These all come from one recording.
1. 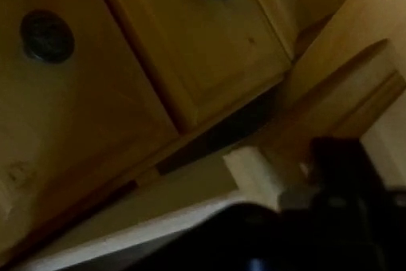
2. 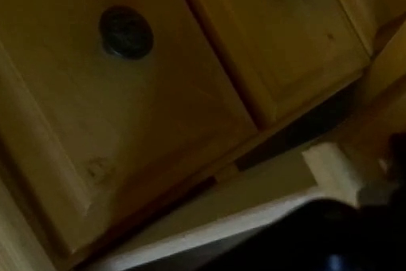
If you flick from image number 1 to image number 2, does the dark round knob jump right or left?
right
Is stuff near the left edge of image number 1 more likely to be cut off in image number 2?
no
